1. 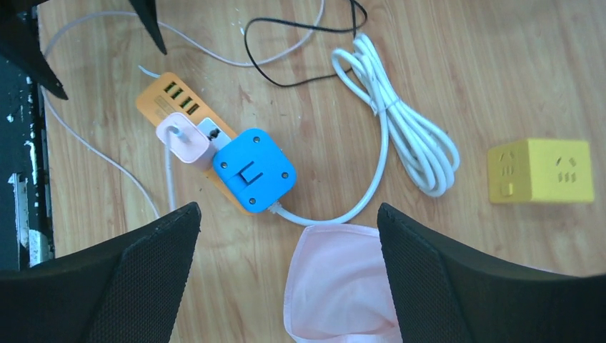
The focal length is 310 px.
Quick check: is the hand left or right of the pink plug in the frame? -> right
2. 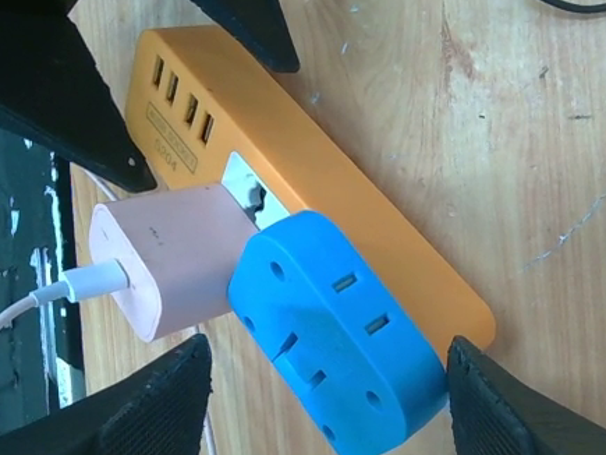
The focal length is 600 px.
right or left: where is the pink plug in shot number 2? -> left
